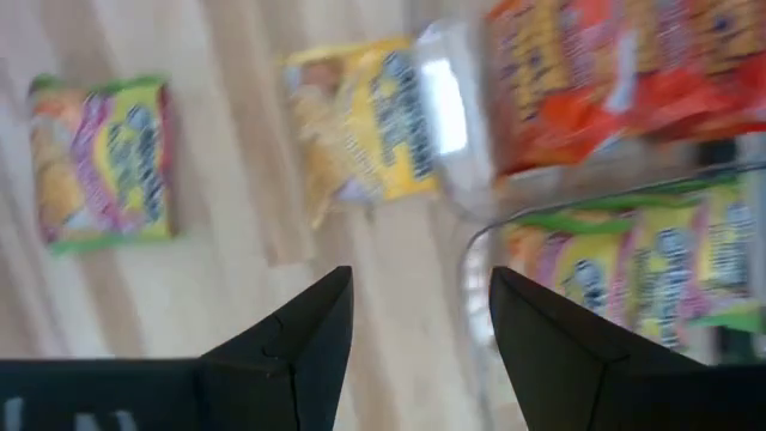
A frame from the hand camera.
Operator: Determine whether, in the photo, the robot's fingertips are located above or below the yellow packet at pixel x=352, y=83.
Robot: below
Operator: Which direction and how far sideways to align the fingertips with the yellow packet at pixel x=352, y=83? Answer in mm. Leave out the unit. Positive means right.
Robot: -39
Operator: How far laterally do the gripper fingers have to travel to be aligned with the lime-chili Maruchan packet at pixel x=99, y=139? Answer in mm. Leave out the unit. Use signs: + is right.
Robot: -239
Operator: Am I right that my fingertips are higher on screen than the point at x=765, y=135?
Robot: no
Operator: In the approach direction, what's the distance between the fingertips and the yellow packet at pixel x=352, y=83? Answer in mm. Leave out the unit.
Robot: 217
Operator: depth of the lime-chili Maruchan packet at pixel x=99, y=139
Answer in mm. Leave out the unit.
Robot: 301
